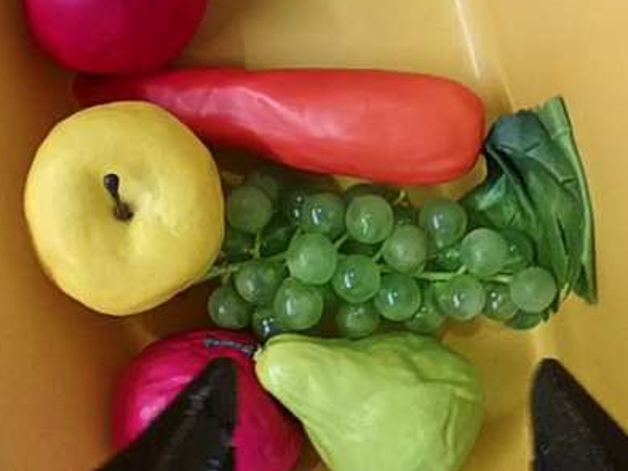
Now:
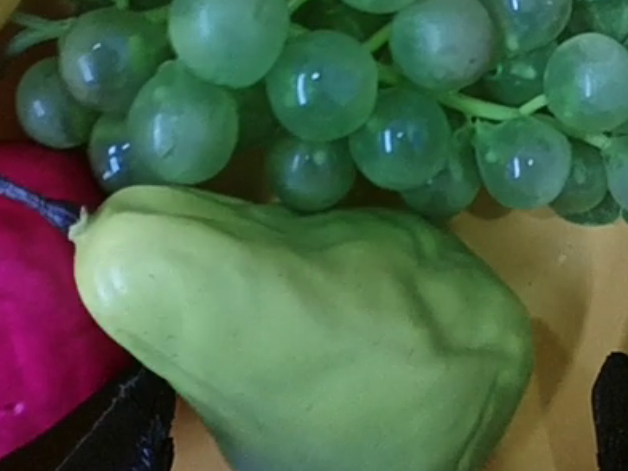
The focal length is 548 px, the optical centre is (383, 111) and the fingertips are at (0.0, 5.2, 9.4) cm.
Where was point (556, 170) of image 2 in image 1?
[474, 296]
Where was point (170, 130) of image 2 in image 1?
[294, 305]
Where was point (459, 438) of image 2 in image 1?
[439, 422]
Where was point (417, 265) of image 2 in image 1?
[408, 349]
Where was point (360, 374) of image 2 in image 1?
[385, 393]
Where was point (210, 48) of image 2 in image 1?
[306, 270]
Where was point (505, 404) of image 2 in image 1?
[463, 407]
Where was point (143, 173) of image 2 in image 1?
[283, 327]
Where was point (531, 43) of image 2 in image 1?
[449, 241]
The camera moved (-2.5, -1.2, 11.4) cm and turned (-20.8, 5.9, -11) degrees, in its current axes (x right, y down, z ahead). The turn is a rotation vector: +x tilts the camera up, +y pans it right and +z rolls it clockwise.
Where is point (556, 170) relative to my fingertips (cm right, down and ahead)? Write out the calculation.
Match in image 1: (474, 296)
Lens distortion: small
Without the rotation = (474, 296) rotated by (20.8, -5.9, 11) degrees = (397, 98)
Parallax in x = 397 - 556 = -159 px
Pixels from centre = 397 - 383 = 14 px
Depth = (focal length * move right - pixels from centre * move ahead) / parallax = (548 * (-2.5) - 14 * 11.4) / (-159) = (-1370 - 159.6) / (-159) = -1529.6 / (-159) = 9.6 cm
Right of the camera: about 3.2 cm
Down from the camera: about 1.1 cm
From the fingertips = (right, down, depth) - fingertips = (3.2, 1.1, 9.6) - (0.0, 5.2, 9.4) = (3.2, -4.1, 0.2) cm
Would closing now pinch that exact spot? no
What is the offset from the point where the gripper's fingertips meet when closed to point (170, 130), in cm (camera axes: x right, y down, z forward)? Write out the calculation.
Match in image 1: (294, 305)
Lens distortion: small
Without the rotation = (294, 305) rotated by (20.8, -5.9, 11) degrees = (225, 77)
Parallax in x = 225 - 170 = 55 px
Pixels from centre = 225 - 383 = -158 px
Depth = (focal length * move right - pixels from centre * move ahead) / parallax = (548 * (-2.5) - (-158) * 11.4) / 55 = (-1370 - (-1801.2)) / 55 = 431.2 / 55 = 7.8 cm
Right of the camera: about -3.2 cm
Down from the camera: about 0.3 cm
From the fingertips = (right, down, depth) - fingertips = (-3.2, 0.3, 7.8) - (0.0, 5.2, 9.4) = (-3.2, -4.9, -1.6) cm
Would closing now pinch that exact spot? no
